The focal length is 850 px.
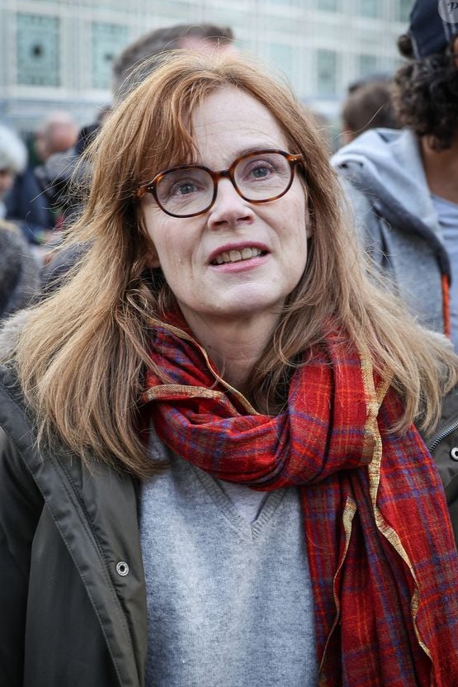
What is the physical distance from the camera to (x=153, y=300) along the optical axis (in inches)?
82.3

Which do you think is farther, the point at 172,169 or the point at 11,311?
the point at 11,311

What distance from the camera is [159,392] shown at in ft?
6.27

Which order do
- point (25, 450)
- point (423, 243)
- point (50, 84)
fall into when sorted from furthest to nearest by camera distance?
1. point (50, 84)
2. point (423, 243)
3. point (25, 450)

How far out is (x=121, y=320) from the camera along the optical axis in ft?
6.71

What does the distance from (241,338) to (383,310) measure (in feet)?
1.24

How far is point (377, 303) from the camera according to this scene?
2157mm

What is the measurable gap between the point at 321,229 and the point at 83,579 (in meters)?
1.02

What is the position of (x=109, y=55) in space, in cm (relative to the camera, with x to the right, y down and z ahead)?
(-245, -589, 1748)

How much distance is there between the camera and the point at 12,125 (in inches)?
594

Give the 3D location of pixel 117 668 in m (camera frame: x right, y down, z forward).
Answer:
(-0.22, 0.63, 1.65)

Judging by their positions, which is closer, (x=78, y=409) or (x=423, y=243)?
(x=78, y=409)

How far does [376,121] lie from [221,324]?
2501 mm

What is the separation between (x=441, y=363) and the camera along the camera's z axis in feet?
6.85

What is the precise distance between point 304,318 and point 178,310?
31cm

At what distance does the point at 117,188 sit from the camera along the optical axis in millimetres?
2007

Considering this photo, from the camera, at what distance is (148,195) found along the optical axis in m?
1.95

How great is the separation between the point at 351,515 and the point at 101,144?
1.05 meters

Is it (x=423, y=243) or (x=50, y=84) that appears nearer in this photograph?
(x=423, y=243)

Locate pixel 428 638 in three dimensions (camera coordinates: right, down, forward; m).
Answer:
(0.42, 0.62, 1.79)

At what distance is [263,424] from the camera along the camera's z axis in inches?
74.0

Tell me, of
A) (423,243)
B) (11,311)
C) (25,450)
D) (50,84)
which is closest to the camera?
(25,450)

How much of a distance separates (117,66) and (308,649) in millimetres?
2506
